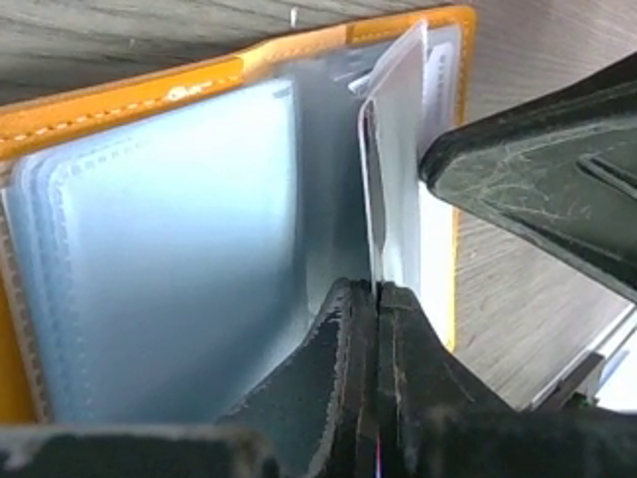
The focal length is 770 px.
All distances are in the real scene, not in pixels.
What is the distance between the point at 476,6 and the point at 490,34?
16 mm

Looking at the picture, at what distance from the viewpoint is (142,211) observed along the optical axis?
0.109m

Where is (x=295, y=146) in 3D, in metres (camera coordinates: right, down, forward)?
(-0.004, -0.017, 0.140)

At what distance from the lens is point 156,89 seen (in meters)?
0.111

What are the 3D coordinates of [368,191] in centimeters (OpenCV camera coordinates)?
(0.9, -0.9, 14.2)

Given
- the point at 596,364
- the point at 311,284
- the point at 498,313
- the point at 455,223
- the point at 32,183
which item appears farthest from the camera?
the point at 596,364

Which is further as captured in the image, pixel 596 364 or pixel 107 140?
pixel 596 364

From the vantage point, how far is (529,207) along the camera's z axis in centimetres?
18.4

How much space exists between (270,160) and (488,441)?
0.336ft

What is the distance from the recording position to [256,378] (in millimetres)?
144

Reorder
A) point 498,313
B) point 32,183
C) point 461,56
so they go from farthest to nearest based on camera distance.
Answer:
1. point 498,313
2. point 461,56
3. point 32,183

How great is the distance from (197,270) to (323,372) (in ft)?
0.111

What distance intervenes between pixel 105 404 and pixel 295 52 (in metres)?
0.070

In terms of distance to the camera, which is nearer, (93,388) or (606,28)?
(93,388)

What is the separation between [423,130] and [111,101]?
0.307ft

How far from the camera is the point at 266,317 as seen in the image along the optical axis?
0.469ft

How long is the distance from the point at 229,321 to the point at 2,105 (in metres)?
0.051

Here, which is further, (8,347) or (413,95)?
(413,95)

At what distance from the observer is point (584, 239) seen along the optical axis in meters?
0.193

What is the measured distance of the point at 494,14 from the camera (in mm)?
220

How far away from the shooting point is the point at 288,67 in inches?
5.41

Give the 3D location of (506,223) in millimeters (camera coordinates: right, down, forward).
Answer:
(46, -4, 185)

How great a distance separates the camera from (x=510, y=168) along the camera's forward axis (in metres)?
0.176
